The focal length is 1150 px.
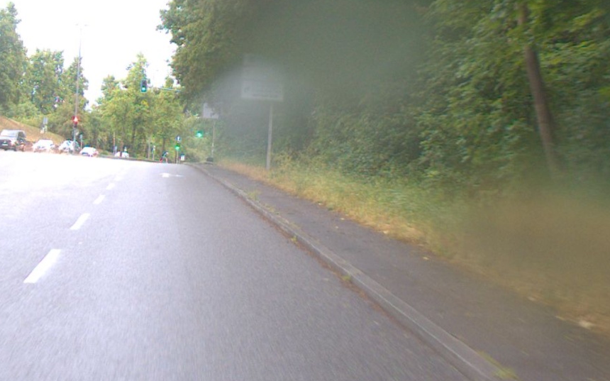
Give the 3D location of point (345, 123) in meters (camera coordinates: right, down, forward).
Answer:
(0.94, -1.47, 26.74)

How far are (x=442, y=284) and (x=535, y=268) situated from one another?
2.94 ft

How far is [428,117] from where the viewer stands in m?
20.9

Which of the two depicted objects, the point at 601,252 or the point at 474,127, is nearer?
the point at 601,252

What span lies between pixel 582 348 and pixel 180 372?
2713 millimetres

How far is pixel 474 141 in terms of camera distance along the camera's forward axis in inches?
804

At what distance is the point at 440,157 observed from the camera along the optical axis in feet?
67.9

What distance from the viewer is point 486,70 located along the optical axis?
1775 centimetres

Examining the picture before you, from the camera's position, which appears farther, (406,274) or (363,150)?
(363,150)

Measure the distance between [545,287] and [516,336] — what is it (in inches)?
88.4

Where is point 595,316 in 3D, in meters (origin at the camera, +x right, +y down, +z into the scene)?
(2.25, 0.93, 9.20)

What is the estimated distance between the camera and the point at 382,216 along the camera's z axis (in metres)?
18.1

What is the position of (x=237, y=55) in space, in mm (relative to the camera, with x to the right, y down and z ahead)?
(-2686, -5090, 45185)

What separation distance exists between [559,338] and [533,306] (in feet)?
4.16

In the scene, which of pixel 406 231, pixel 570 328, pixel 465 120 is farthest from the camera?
pixel 465 120

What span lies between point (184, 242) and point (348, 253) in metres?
2.77

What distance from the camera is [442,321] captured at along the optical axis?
8.81 metres

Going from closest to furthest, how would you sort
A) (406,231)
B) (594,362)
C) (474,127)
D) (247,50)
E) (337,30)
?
(594,362) < (406,231) < (474,127) < (337,30) < (247,50)

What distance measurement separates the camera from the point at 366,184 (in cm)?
2009

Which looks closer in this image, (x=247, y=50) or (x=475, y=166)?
(x=475, y=166)

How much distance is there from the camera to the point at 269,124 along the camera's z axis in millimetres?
53451

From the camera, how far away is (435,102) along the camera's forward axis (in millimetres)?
22543

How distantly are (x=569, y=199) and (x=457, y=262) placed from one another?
2.43 meters
